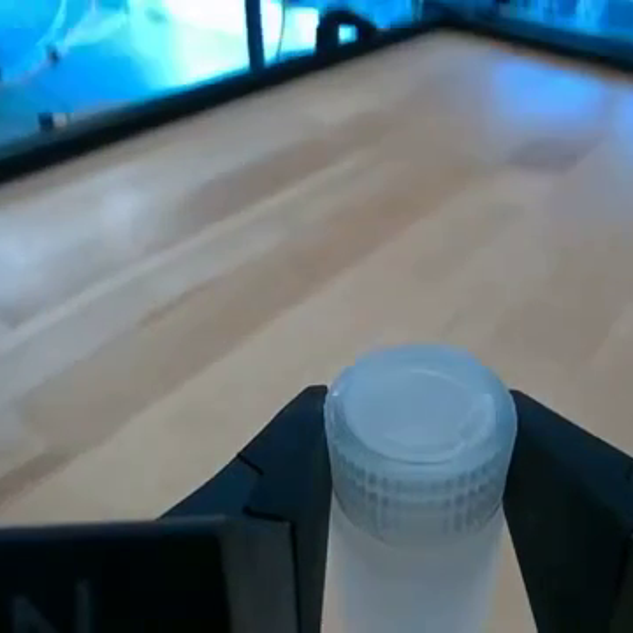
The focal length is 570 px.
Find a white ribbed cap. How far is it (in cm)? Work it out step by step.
Position in the image: (419, 407)
Edges: (421, 345), (421, 542)
Size in pixels = 542 - 345 = 197 px
Physical size: about 3.4 cm
Depth = focal length * physical size / size in pixels = 570 * 3.4 / 197 = 9.8 cm
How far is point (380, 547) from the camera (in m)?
0.094
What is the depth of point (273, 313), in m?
0.308
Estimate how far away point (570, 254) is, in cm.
36.8
